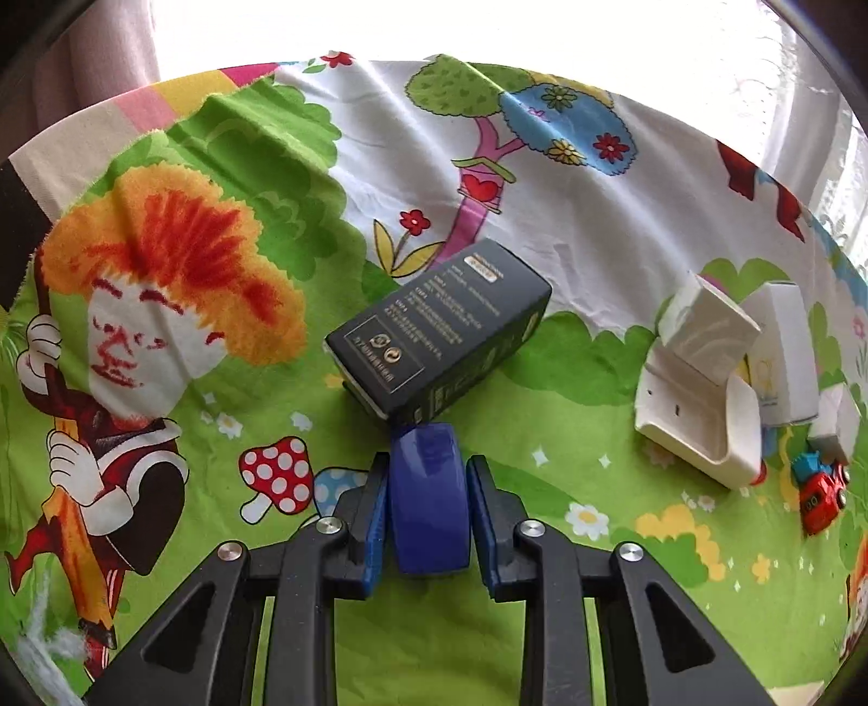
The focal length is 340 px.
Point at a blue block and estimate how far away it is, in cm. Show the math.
Pixel: (429, 513)
Edge pixels: (389, 503), (467, 496)
Apparent size = sqrt((467 - 389)^2 + (503 - 496)^2) = 78 px
True size: about 2.3 cm
Distance = focal length * true size / apparent size = 340 * 2.3 / 78 = 10.0 cm
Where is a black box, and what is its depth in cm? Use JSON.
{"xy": [414, 351], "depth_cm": 11.2}
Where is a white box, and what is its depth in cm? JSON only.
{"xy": [703, 327], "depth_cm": 12.1}
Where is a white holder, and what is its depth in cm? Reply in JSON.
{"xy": [706, 422], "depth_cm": 13.3}
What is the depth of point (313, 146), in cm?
14.0
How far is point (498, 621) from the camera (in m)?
0.092
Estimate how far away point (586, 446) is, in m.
0.135
